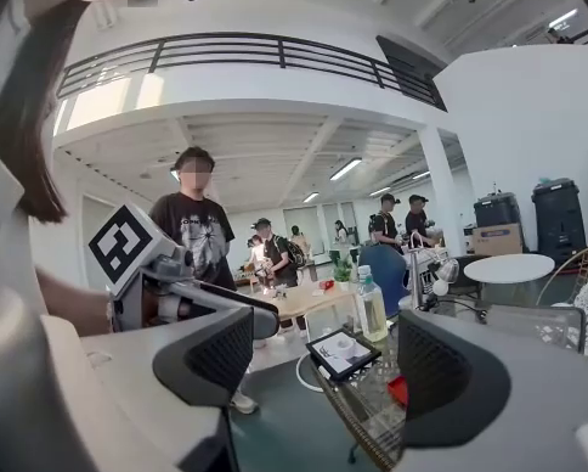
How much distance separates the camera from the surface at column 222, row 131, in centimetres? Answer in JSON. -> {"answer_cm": 226.2}
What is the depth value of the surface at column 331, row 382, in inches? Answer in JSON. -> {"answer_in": 15.6}
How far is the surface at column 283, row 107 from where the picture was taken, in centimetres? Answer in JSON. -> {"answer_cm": 165.7}
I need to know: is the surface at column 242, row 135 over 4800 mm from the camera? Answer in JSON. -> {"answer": false}
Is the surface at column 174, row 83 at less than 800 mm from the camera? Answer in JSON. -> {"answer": false}
